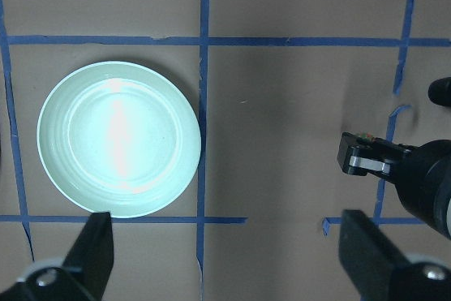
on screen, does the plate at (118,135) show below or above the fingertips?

above

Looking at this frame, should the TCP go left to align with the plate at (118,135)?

yes

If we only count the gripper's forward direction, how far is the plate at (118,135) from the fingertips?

0.312 m

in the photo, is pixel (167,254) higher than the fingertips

no

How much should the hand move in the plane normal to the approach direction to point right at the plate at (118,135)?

left: 0.117 m; down: 0.034 m

